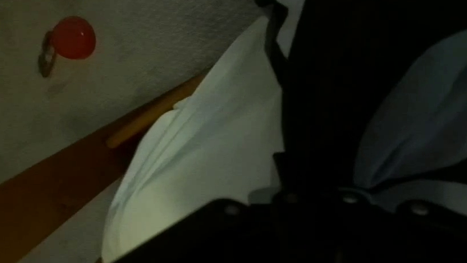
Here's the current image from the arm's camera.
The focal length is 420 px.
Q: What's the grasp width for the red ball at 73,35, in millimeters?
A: Looks like 117 mm.
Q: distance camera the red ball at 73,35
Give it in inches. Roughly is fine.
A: Depth: 45 in.
